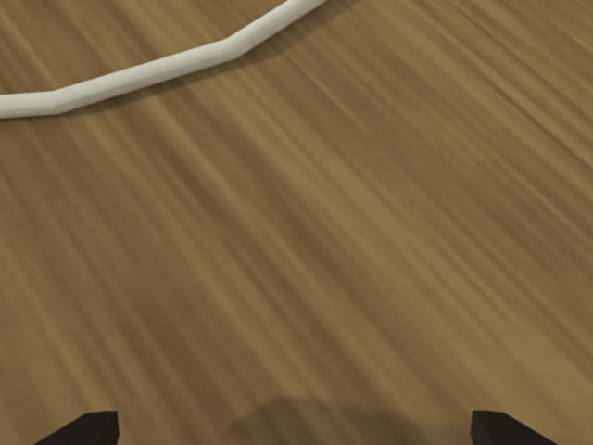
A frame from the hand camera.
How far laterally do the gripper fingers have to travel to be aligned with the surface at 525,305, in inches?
1.7in to the right.
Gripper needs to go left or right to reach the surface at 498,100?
Right, judging by the image.
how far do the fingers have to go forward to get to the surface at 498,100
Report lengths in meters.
Approximately 0.058m.
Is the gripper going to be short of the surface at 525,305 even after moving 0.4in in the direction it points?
yes
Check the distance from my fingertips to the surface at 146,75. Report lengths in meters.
Looks like 0.078m.
